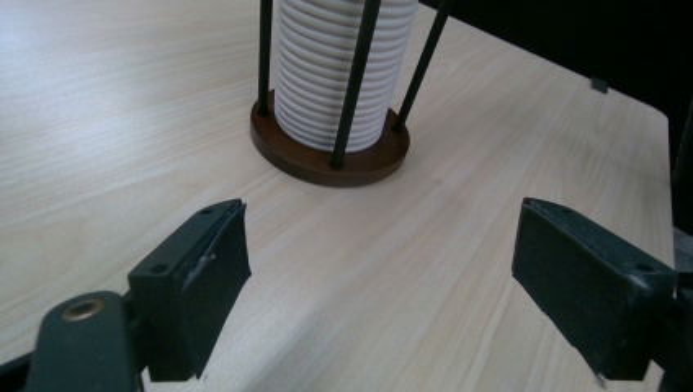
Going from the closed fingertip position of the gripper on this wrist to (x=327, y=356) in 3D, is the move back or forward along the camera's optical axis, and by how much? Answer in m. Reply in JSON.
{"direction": "forward", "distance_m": 0.028}

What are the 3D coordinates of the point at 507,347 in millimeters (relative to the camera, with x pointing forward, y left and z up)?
(162, -74, -69)

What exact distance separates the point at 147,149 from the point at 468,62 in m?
0.364

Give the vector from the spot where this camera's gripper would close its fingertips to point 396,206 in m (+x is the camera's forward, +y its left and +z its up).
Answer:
(0.099, -0.020, 0.001)

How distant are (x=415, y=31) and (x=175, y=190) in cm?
39.0

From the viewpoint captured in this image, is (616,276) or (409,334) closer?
(616,276)

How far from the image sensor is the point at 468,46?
469 millimetres

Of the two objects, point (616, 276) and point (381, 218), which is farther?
point (381, 218)

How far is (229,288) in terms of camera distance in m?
0.083

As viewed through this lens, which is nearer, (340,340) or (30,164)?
(340,340)

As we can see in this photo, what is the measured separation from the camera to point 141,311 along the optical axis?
0.064 m

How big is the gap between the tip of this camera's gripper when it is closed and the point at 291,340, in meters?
0.067

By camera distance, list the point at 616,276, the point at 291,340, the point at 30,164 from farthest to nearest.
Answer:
1. the point at 30,164
2. the point at 291,340
3. the point at 616,276

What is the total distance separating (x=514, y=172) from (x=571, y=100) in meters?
0.218

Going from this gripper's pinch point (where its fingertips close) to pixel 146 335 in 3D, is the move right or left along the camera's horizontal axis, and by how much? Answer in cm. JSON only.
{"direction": "left", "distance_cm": 4.6}

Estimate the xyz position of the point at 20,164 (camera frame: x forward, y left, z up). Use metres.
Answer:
(0.173, 0.160, 0.016)

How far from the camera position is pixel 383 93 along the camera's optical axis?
202 mm

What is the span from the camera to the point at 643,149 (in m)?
0.362

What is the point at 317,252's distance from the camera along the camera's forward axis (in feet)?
0.576

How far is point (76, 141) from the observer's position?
19.1cm

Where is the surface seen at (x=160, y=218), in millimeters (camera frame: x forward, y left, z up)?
(169, 89, -10)

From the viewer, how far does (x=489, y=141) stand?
0.297 metres

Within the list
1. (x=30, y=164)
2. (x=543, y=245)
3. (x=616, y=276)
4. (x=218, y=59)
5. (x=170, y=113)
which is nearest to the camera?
(x=616, y=276)

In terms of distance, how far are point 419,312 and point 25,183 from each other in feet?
0.638

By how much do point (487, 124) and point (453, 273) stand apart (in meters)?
0.182

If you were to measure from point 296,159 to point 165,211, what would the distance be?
74mm

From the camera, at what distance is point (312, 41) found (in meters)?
0.173
